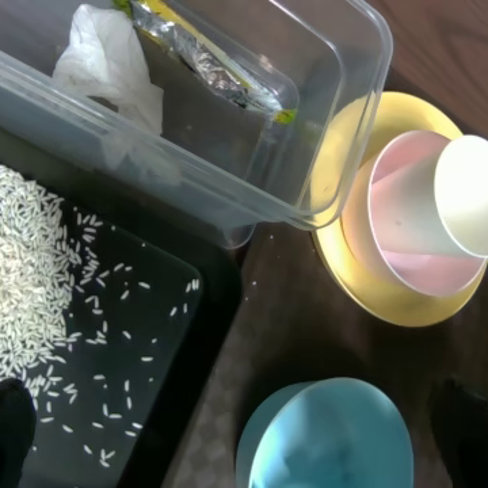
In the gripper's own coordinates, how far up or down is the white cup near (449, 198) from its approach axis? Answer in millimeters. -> down: 22
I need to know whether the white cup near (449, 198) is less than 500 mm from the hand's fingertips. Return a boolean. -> true
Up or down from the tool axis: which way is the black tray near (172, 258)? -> down
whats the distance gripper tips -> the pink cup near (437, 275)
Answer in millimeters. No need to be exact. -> 263
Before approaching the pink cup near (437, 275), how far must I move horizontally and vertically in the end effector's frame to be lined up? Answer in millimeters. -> right: 149, then down: 84
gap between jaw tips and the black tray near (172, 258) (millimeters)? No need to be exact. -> 194
